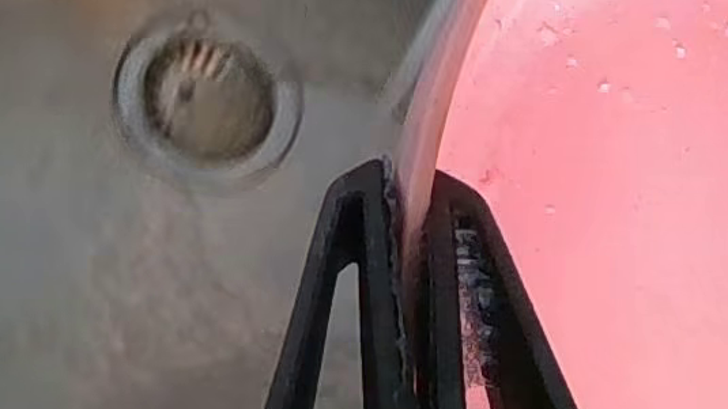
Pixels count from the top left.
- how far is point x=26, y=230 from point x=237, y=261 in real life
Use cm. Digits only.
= 11.9
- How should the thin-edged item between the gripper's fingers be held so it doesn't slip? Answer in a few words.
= Firmly, by its rim
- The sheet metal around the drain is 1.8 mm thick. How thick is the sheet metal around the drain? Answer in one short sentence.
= The sheet metal around the drain is 1.8 mm thick.
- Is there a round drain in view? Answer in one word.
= Yes
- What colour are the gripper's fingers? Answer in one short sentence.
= The gripper's fingers are black.
